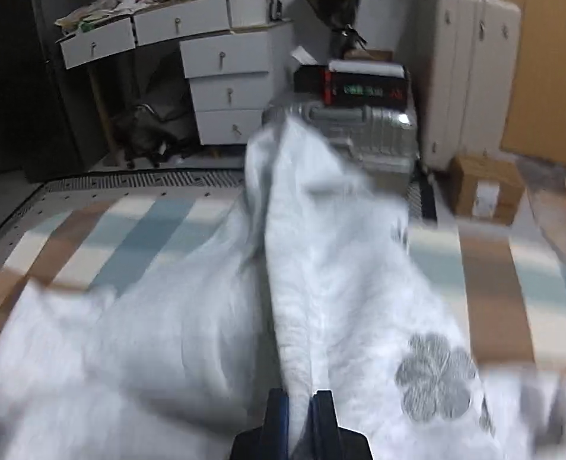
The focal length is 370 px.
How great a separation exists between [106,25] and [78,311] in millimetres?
1377

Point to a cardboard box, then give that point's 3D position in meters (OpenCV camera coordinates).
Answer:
[485, 184], at (0.614, -0.166, 1.001)

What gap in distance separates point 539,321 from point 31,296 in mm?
447

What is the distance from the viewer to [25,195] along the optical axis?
1.602m

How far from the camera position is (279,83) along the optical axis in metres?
1.261

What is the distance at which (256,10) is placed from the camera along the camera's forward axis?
1104 millimetres

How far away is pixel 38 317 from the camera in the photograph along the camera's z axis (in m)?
0.244

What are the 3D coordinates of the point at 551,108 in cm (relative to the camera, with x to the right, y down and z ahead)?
(122.7, -65.2, 132.0)

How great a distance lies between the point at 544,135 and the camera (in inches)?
55.36

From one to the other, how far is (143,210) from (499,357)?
0.416 m

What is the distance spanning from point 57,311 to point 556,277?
476 mm

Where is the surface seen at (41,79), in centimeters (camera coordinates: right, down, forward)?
(-108.1, -74.7, 130.1)

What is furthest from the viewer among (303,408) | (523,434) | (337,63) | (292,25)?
(292,25)

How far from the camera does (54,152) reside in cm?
158.0

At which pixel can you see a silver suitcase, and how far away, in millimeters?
[367,131], 1007 millimeters

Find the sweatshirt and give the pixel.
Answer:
(320,279)

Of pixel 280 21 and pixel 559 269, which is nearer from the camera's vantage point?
pixel 559 269

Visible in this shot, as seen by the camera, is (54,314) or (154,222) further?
(154,222)

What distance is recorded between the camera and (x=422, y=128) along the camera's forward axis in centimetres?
115.5

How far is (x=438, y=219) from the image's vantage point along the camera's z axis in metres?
1.082
